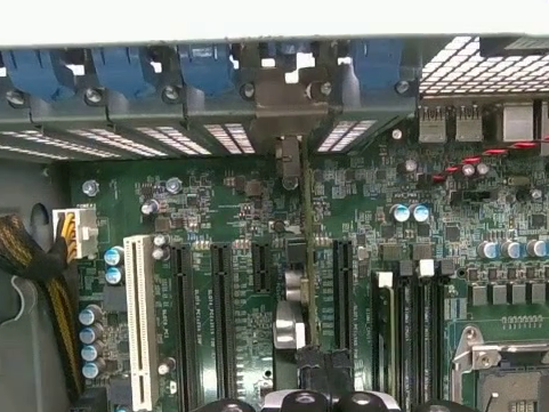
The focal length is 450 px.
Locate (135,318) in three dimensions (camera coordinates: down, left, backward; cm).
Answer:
(5.5, 6.7, -21.9)

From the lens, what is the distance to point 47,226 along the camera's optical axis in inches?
8.63

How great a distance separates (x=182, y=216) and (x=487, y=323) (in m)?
0.17

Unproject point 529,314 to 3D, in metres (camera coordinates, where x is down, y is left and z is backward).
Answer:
(0.057, -0.135, -0.228)

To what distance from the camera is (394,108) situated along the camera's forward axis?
121mm

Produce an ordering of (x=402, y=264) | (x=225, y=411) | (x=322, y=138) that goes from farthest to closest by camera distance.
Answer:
1. (x=402, y=264)
2. (x=322, y=138)
3. (x=225, y=411)

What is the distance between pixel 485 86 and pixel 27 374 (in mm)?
231

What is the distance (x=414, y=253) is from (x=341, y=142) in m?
0.08

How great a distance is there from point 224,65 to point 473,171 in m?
0.15

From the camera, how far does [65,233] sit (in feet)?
0.65

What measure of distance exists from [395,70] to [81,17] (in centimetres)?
6.9

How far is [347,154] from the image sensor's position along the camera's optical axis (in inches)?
9.02

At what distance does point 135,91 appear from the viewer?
4.54 inches

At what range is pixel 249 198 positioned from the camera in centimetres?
23.1

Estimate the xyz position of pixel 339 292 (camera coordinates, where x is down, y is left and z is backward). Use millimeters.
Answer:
(44, -33, -226)

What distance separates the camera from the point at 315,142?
0.603 ft

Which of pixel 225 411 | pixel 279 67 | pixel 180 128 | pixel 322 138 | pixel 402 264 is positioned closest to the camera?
pixel 225 411

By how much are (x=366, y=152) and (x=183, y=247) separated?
0.10m

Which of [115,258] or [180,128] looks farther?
[115,258]

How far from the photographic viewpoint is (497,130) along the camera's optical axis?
8.10 inches

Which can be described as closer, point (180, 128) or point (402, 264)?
point (180, 128)

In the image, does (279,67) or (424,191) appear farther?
(424,191)

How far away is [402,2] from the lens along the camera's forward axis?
79 millimetres
